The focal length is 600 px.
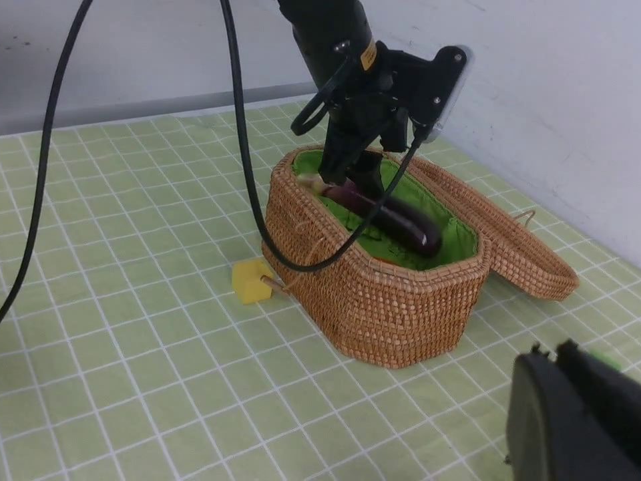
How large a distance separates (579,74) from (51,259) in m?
0.743

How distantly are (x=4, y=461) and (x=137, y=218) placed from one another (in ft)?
1.220

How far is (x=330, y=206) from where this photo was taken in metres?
0.652

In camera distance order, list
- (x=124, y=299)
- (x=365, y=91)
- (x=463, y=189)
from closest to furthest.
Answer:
(x=365, y=91) < (x=124, y=299) < (x=463, y=189)

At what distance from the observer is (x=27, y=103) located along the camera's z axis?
1032 mm

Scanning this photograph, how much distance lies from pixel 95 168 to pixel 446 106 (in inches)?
22.61

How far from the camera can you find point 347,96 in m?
0.509

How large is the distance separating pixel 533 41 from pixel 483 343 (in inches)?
18.88

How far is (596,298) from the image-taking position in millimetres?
803

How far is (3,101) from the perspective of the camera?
39.98 inches

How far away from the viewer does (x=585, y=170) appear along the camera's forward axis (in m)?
0.901

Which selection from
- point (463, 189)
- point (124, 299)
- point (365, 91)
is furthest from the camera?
point (463, 189)

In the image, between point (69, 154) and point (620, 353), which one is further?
point (69, 154)

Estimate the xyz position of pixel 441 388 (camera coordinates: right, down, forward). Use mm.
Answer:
(127, 155, 635)

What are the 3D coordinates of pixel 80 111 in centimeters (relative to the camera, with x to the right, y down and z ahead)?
(-41.4, -22.3, 104.9)

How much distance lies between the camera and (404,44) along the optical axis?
43.96 inches

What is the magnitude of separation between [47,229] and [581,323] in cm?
67.4

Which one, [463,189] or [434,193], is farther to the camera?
[463,189]

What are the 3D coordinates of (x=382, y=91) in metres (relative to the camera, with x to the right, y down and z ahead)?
(0.052, -0.126, 0.514)

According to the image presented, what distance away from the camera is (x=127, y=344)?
2.033ft

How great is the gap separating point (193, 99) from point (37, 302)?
616 millimetres

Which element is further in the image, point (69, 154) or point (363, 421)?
point (69, 154)

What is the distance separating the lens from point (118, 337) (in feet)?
2.049
